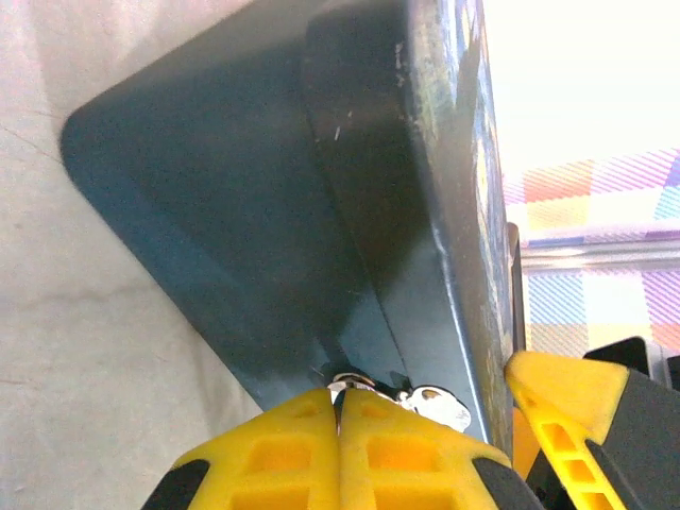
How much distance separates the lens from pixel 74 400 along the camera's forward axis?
0.09m

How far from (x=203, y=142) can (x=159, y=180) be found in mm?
14

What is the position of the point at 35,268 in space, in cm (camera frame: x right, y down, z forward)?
(-5.8, 0.2, 8.0)

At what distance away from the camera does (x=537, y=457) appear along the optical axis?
204 millimetres

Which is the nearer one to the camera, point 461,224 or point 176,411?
point 461,224

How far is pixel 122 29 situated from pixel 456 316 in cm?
10.3

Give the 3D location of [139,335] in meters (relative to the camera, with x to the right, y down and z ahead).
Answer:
(-0.047, 0.019, 0.101)

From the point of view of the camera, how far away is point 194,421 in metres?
0.12

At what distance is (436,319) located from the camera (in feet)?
0.26

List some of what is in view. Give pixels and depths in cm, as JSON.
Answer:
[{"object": "key", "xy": [436, 404], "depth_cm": 9.7}]

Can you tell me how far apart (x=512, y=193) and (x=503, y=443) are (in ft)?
1.86

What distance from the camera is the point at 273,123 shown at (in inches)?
2.41

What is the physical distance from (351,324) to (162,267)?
4.7cm

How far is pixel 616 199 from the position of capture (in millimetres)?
606

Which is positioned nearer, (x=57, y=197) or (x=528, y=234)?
(x=57, y=197)

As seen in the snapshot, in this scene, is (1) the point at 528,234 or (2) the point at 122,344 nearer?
(2) the point at 122,344

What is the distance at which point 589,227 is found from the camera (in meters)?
0.68

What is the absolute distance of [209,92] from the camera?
6.6 centimetres
